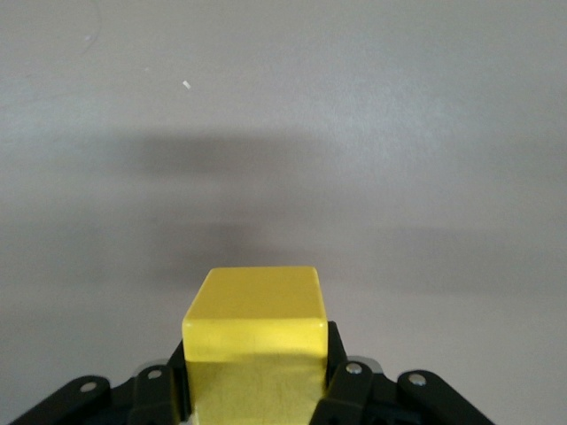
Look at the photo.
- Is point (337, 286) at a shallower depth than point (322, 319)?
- No.
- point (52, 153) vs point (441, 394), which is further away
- Point (52, 153), it's more distant.
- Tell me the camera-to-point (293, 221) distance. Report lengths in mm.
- Estimated at 271 millimetres.
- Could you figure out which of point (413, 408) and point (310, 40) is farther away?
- Point (310, 40) is the farther one.
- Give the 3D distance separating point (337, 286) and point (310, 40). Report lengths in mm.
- Around 189 millimetres.
